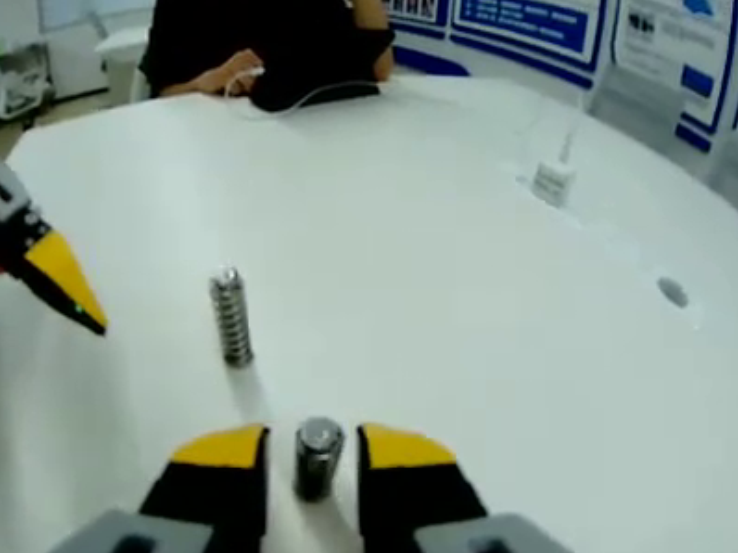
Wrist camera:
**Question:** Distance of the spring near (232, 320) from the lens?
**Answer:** Depth: 16.8 cm.

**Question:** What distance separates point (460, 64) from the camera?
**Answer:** Somewhere near 243.9 cm.

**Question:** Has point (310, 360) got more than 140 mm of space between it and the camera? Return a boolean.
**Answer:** true

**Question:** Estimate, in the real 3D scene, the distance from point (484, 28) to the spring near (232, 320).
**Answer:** Looks like 268.6 cm.

